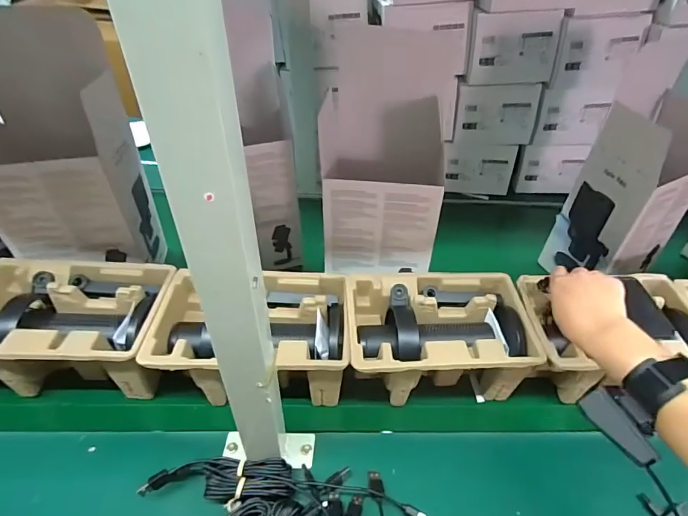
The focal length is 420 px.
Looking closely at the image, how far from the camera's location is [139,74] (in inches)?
7.93

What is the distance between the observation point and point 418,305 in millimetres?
522

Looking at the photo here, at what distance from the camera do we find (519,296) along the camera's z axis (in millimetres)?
529

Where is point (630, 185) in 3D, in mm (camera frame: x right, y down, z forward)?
(390, -98, 547)

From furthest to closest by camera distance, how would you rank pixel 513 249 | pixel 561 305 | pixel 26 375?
pixel 513 249, pixel 26 375, pixel 561 305

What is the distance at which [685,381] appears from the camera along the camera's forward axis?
32.9cm

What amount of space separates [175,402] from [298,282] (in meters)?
0.207

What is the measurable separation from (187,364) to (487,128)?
0.650 meters

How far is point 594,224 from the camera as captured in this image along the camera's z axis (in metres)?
0.613

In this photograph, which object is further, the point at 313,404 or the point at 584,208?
the point at 584,208

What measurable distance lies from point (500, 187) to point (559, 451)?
1.789 feet

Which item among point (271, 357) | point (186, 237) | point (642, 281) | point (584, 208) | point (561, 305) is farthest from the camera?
point (584, 208)

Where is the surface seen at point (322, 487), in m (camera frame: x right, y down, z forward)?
(-0.022, 0.244, 0.449)

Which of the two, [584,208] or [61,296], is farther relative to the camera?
[584,208]

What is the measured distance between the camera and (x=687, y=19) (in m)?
0.639

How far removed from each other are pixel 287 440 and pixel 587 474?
344 mm

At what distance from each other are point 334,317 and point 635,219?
0.427m

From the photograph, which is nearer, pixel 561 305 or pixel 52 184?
pixel 561 305

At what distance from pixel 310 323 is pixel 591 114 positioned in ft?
2.156

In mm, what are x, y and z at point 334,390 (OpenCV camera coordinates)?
(-10, 161, 513)

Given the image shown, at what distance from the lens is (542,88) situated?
73.4 centimetres

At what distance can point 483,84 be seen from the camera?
28.58 inches

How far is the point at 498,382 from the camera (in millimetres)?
513
